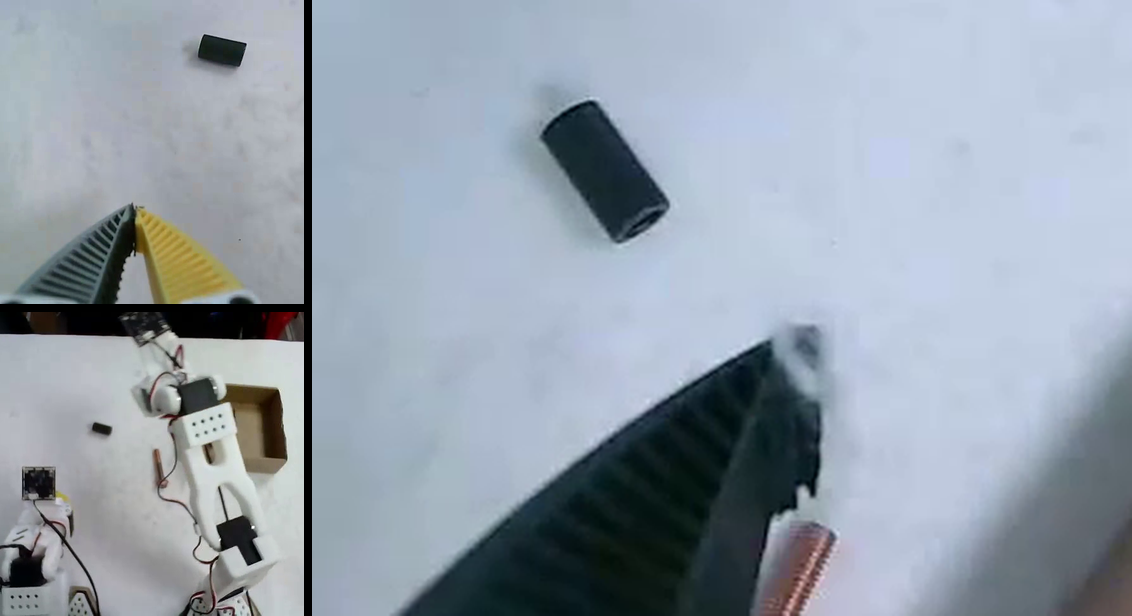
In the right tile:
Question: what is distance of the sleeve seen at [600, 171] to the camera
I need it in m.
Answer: 0.271 metres

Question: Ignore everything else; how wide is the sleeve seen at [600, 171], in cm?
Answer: 1.6 centimetres

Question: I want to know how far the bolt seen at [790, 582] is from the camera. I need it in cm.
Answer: 26.0 centimetres

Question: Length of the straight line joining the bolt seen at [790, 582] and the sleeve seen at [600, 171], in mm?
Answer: 106 millimetres

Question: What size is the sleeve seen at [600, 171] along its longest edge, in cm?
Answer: 3.5 centimetres

